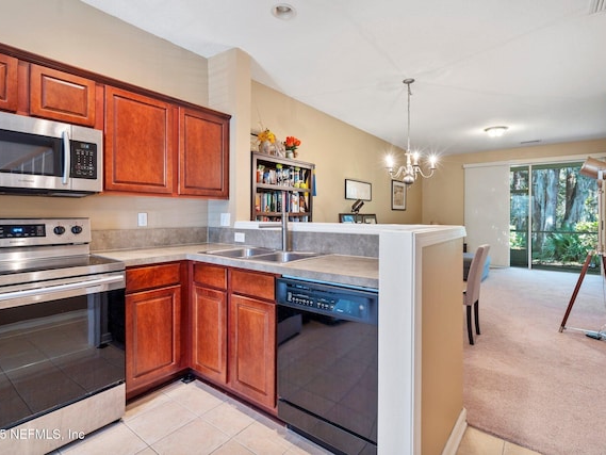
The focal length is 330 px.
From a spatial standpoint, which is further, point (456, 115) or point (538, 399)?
point (456, 115)

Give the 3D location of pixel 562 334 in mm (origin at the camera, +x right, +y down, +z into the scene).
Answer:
(2558, 1048, 3174)

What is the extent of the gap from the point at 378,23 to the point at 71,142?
2314mm

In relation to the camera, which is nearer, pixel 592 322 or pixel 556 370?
pixel 556 370

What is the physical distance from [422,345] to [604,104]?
507 centimetres

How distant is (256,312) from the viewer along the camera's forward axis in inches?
73.4

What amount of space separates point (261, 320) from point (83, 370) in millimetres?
959

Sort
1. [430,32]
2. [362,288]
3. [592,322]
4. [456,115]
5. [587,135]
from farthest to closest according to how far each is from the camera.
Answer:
[587,135], [456,115], [592,322], [430,32], [362,288]

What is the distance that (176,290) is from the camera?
2.21 m

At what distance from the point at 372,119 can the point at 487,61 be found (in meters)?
2.04

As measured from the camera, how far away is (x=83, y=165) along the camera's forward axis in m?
2.01

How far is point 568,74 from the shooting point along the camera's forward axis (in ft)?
11.1

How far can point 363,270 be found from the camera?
157 cm

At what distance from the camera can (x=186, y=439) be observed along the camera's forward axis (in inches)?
69.0

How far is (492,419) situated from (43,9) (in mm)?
3785

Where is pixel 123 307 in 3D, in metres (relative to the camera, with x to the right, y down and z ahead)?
(-1.03, 0.46, 1.89)

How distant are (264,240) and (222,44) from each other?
176cm

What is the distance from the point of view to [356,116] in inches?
192

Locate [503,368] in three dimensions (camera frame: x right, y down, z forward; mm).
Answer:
(1541, 1081, 2488)

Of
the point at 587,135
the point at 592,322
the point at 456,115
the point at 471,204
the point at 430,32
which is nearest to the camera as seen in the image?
the point at 430,32

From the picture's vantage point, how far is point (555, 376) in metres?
2.36

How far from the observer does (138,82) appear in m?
2.65

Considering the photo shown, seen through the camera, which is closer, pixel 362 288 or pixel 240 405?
pixel 362 288
